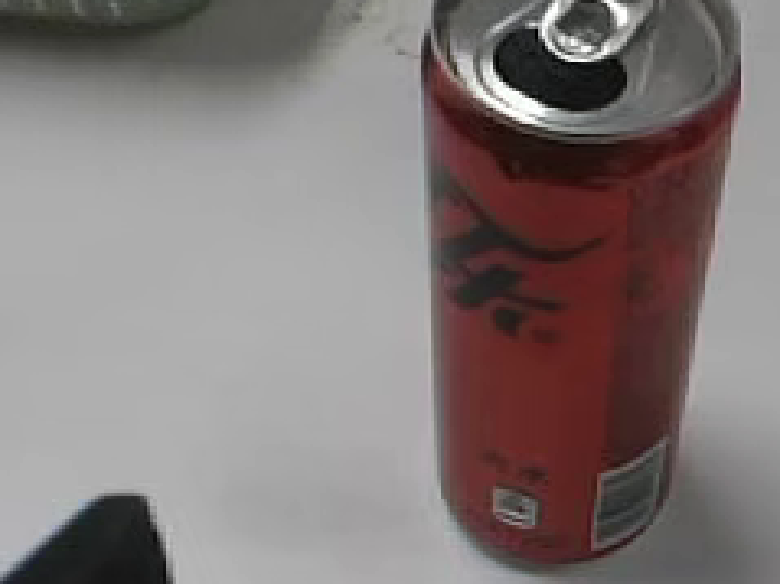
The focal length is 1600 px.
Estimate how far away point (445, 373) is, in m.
0.32
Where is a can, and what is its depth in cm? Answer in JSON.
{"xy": [582, 47], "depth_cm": 26.2}
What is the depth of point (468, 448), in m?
0.33
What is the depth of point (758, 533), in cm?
36.9
